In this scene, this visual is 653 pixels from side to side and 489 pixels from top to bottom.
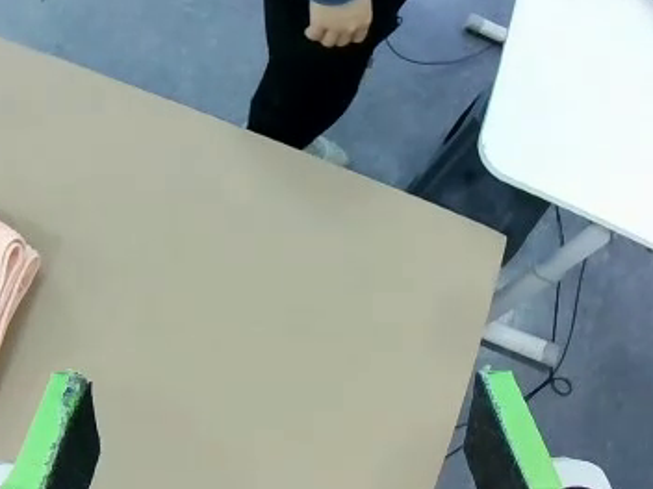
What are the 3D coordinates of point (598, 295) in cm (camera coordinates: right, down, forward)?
(79.3, 15.2, 184.0)

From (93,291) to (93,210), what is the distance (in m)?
0.103

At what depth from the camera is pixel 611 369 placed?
5.778 feet

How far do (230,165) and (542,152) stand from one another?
0.435 metres

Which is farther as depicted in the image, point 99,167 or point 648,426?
point 648,426

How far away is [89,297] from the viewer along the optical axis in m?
0.728

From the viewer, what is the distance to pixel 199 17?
77.32 inches

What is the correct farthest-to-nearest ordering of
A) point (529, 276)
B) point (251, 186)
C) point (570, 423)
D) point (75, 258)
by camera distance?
point (570, 423) → point (529, 276) → point (251, 186) → point (75, 258)

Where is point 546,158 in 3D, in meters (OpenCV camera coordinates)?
(0.312, -0.118, 0.906)

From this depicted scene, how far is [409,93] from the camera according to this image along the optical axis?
2005 millimetres

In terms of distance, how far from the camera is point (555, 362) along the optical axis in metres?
1.733

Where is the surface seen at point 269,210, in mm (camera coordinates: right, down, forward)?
(-68, -41, 805)

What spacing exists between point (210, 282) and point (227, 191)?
11.8 cm

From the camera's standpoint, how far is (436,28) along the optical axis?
211.8 centimetres

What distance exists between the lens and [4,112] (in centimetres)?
79.0

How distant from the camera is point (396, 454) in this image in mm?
727

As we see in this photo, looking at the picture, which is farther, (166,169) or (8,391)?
(166,169)

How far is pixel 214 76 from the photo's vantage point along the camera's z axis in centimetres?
189.4

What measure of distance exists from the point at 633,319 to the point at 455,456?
67.7 centimetres

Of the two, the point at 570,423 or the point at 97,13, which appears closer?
the point at 570,423

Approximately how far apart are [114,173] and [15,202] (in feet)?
0.420

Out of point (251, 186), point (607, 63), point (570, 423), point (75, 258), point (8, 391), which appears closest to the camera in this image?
point (8, 391)

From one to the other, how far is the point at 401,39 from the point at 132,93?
1.418 m
